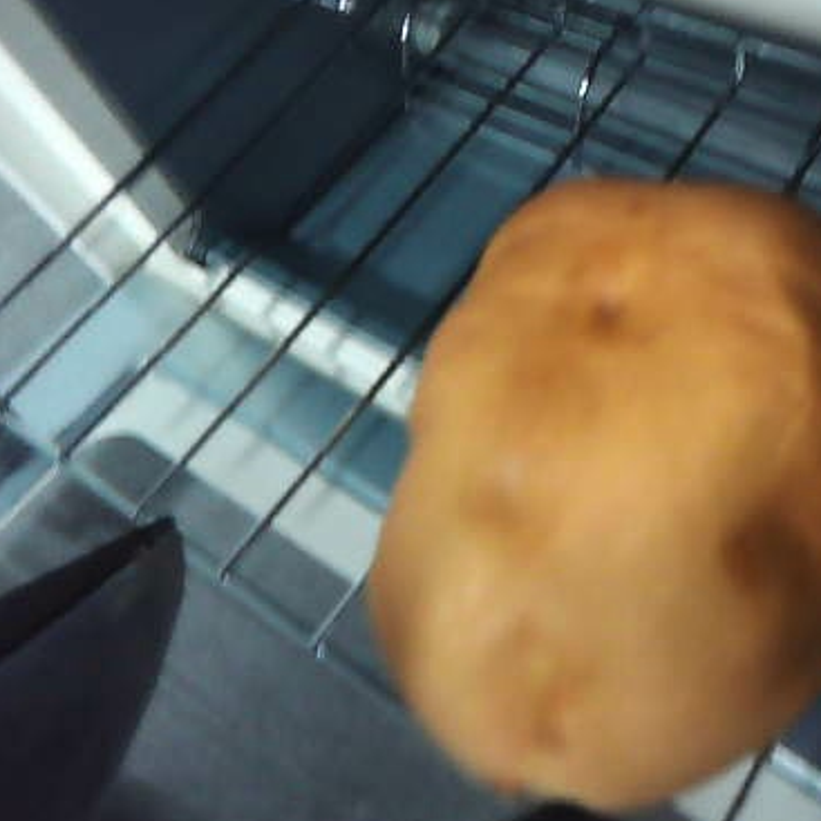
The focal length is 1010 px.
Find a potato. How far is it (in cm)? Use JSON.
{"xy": [631, 491], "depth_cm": 11.2}
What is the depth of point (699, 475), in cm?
11.2
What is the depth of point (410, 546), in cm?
12.4
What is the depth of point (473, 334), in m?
0.131
